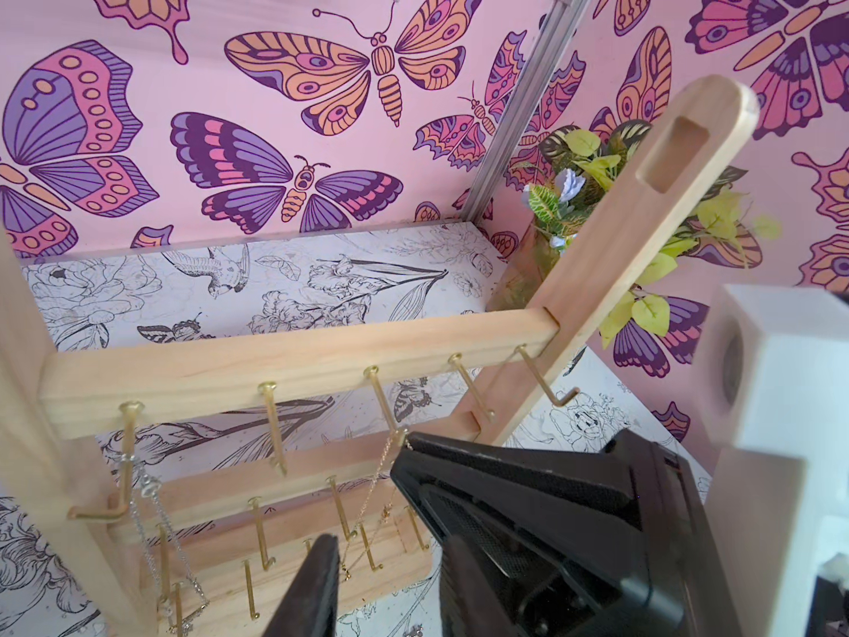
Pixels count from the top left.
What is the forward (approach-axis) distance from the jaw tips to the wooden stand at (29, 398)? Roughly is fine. 2 cm
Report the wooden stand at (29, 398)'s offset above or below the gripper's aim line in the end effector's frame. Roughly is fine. up by 3 cm
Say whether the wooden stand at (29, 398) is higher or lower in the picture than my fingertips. higher
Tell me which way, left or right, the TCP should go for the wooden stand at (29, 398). left
